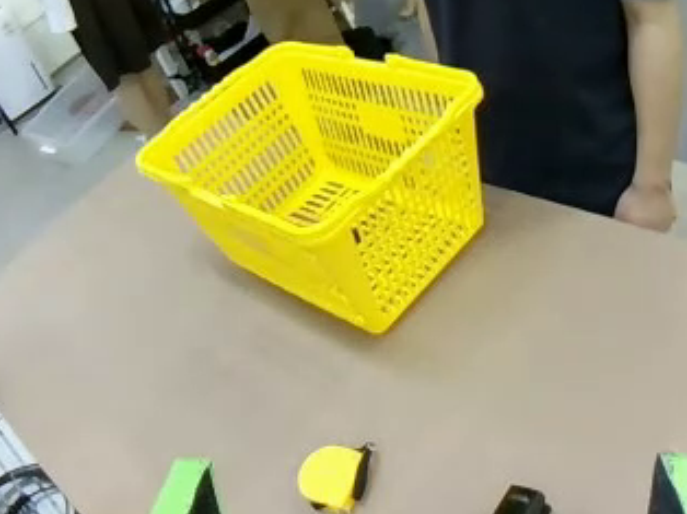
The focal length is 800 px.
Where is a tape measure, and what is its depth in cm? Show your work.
Position in the image: (331, 477)
Edge pixels: (327, 510), (338, 445)
Span in pixels = sqrt((338 - 327)^2 + (510 - 445)^2) = 66 px
Actual span ≈ 6.2 cm
Depth = focal length * actual span / span in pixels = 800 * 6.2 / 66 = 75.2 cm
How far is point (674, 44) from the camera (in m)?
0.85
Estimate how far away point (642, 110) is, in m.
0.90
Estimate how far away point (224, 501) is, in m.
0.79
